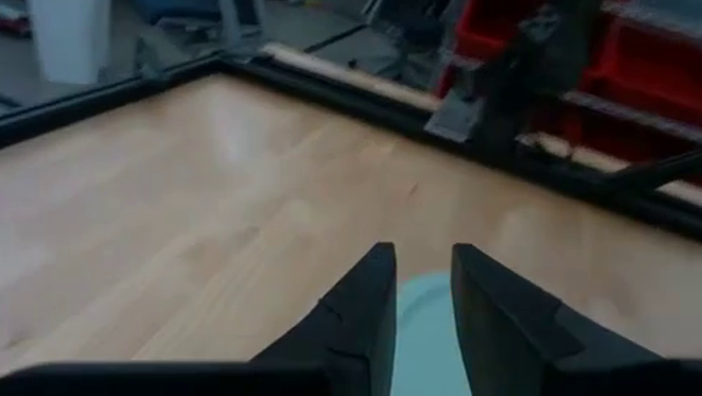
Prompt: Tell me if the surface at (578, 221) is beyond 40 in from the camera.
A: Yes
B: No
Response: B

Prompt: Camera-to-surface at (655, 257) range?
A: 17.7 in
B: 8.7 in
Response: A

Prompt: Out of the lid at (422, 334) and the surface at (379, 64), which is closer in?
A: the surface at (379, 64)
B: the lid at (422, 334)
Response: B

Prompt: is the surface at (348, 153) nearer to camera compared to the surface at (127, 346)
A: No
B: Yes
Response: A

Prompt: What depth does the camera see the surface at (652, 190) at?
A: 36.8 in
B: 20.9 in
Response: B

